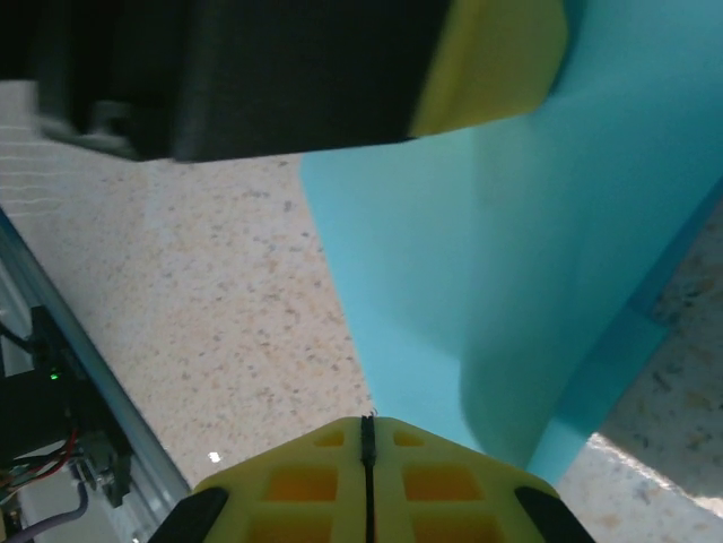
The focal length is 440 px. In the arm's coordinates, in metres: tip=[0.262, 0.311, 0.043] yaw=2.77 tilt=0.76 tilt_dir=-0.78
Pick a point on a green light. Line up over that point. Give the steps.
Green light: at (53, 376)
Spot straight below the gripper: (455, 385)
Error right in the picture ~ -0.355 m
Error up in the picture ~ -0.090 m, after correcting for the viewing angle (in raw pixels, the point is above the landing spot)
Picture right, in the arm's axes = (cos(yaw), sin(yaw)) = (cos(2.77), sin(2.77)) = (-0.932, 0.363)
Picture up, in the arm's axes = (-sin(yaw), cos(yaw)) = (-0.363, -0.932)
Move = error right * picture right + error up * picture up = -0.355 * (-0.932, 0.363) + (-0.090) * (-0.363, -0.932) = (0.364, -0.045) m
Target = tip + move = (0.262, 0.311) + (0.364, -0.045) = (0.626, 0.266) m
Distance to move = sqrt(0.364**2 + (-0.045)**2) = 0.367 m
Lined up before the move (within 0.02 m)? 0.367 >= 0.02, so no
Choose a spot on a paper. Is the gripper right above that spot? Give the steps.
Paper: at (452, 283)
Spot straight below the gripper: (455, 385)
Error right in the picture ~ -0.001 m
Error up in the picture ~ 0.027 m
Picture right, in the arm's axes = (cos(yaw), sin(yaw)) = (cos(2.77), sin(2.77)) = (-0.932, 0.363)
Picture up, in the arm's axes = (-sin(yaw), cos(yaw)) = (-0.363, -0.932)
Move = error right * picture right + error up * picture up = -0.001 * (-0.932, 0.363) + 0.027 * (-0.363, -0.932) = (-0.009, -0.026) m
Target = tip + move = (0.262, 0.311) + (-0.009, -0.026) = (0.253, 0.285) m
Distance to move = sqrt((-0.009)**2 + (-0.026)**2) = 0.028 m
Lined up (within 0.02 m)? 0.028 >= 0.02, so no
